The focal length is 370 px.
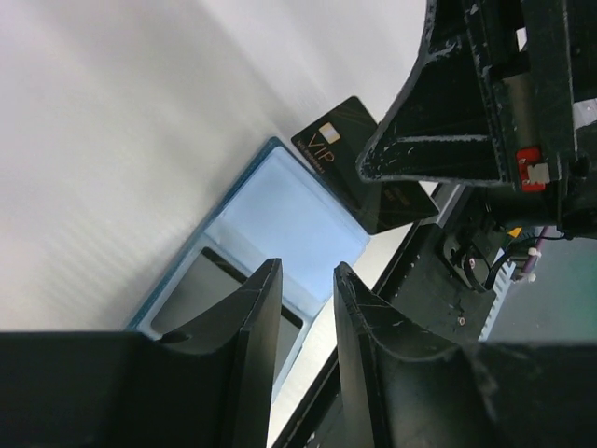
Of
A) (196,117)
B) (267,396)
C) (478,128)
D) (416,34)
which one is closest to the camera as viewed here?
(267,396)

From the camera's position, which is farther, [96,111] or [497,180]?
[96,111]

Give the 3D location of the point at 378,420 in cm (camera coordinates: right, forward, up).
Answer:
(1.3, 6.2, -3.3)

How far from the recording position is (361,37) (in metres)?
0.298

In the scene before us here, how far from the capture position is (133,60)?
203mm

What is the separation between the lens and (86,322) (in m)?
0.184

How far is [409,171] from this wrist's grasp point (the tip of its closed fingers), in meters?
0.083

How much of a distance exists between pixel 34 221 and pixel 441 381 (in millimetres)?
201

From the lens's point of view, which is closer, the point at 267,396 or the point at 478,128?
the point at 267,396

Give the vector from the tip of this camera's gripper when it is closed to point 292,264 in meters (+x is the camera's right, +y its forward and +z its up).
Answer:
(-0.008, 0.091, -0.007)

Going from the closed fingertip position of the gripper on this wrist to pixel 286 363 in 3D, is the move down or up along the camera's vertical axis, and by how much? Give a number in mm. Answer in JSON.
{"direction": "down", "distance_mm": 69}

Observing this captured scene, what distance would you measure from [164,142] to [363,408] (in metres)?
0.188

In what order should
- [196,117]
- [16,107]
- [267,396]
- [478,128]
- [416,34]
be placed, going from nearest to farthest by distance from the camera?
[267,396] < [478,128] < [16,107] < [196,117] < [416,34]

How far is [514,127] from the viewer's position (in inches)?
5.26

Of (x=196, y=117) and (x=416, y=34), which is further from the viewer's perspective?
(x=416, y=34)

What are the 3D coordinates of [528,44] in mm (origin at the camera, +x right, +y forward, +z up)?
(70, 113, 56)

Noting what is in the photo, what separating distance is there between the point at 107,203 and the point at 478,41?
0.610 ft

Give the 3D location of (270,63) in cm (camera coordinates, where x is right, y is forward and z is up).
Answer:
(-2.2, 25.1, 11.2)

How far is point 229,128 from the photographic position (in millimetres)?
231

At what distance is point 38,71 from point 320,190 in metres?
0.166

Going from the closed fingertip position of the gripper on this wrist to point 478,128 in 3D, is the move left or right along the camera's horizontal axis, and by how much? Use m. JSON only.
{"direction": "right", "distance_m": 0.074}

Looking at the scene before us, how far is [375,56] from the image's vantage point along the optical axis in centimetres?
30.5

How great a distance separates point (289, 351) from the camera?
0.767 feet

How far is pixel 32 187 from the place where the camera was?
0.175 meters

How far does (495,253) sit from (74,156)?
0.367 m

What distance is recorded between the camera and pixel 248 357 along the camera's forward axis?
72 millimetres

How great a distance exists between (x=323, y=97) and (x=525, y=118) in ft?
0.549
